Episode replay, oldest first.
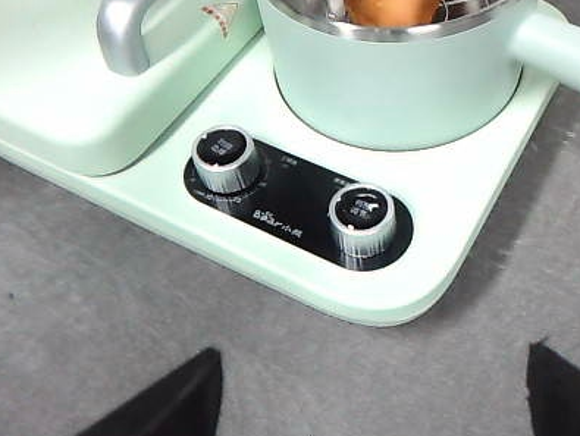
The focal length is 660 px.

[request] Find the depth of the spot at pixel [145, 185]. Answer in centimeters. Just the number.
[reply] 37.7
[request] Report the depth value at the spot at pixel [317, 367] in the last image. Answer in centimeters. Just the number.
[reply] 36.2
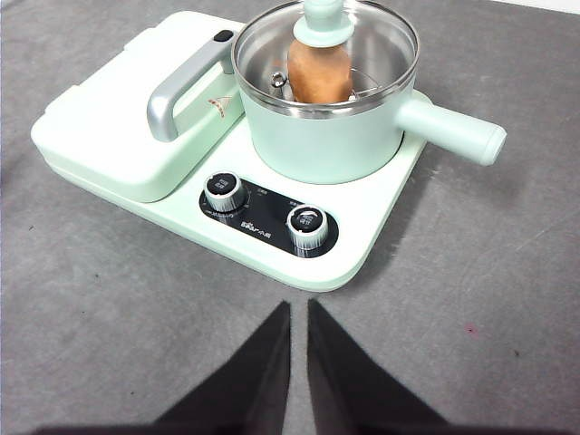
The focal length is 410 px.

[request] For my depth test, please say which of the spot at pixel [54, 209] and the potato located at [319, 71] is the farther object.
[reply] spot at pixel [54, 209]
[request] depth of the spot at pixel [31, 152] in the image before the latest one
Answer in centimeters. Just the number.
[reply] 39.9
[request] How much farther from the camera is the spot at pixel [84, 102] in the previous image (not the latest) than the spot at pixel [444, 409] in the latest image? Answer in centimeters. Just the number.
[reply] 6.2
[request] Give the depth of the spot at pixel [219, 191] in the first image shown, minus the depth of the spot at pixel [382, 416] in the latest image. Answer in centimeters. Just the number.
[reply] 29.4
